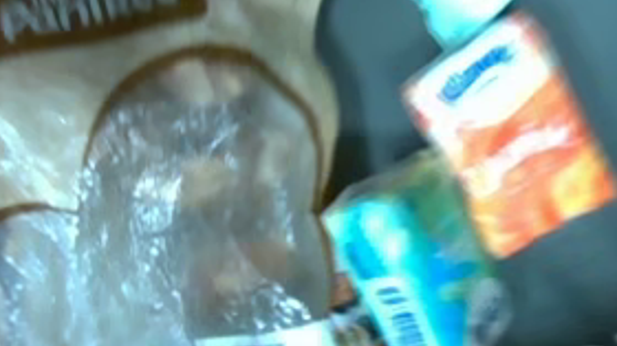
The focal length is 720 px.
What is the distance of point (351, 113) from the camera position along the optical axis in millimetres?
282

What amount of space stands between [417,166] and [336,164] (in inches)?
1.55

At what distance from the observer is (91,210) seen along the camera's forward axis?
237 millimetres

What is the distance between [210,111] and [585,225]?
0.500 ft

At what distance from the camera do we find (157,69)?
23.6cm

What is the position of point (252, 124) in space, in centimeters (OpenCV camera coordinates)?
(-1.7, -1.5, 24.1)

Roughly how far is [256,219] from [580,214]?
13.1 cm

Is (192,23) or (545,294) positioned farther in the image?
(545,294)

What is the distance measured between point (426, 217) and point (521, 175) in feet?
0.13

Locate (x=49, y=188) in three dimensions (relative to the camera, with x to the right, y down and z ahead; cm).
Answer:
(-7.5, 0.6, 23.5)

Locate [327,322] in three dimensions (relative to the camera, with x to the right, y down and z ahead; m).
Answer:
(0.007, 0.051, 0.245)

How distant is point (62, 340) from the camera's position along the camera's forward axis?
247 mm

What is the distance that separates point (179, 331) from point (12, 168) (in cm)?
6.9

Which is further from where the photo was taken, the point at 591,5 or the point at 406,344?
the point at 591,5

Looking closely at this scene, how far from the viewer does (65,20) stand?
0.801 ft

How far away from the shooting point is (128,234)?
240 mm

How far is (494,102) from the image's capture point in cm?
24.9

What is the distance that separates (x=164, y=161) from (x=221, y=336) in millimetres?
60

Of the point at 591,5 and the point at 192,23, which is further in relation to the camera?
the point at 591,5

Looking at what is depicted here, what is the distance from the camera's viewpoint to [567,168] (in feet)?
0.81

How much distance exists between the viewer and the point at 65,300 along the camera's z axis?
0.24 meters
